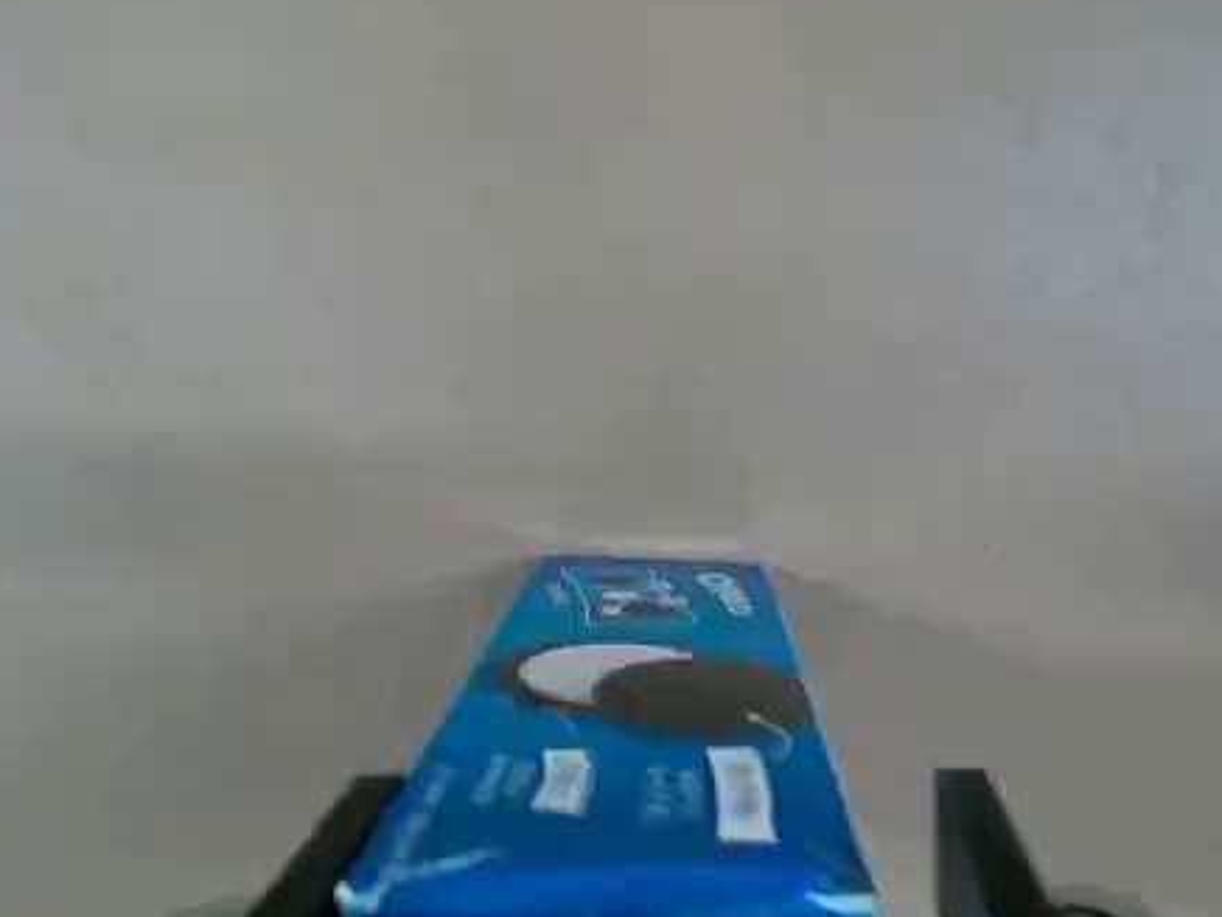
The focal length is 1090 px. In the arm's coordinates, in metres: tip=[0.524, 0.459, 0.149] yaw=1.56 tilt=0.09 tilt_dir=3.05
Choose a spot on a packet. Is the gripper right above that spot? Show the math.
Packet: pixel (629, 831)
Going straight down, the gripper lands at: (681, 794)
Offset right in the image ≈ -0.006 m
Offset up in the image ≈ 0.003 m
Image right, in the arm's axes = (cos(yaw), sin(yaw)) = (cos(1.56), sin(1.56)) = (0.011, 1.000)
Image up, in the arm's axes = (-sin(yaw), cos(yaw)) = (-1.000, 0.011)
Move = offset right × image right + offset up × image up = -0.006 × (0.011, 1.000) + 0.003 × (-1.000, 0.011) = (-0.003, -0.006) m
Goal = tip + move = (0.524, 0.459) + (-0.003, -0.006) = (0.521, 0.453) m
Length of the move = √((-0.003)² + (-0.006)²) = 0.007 m
Lined up (within 0.02 m)? 0.007 < 0.02, so yes
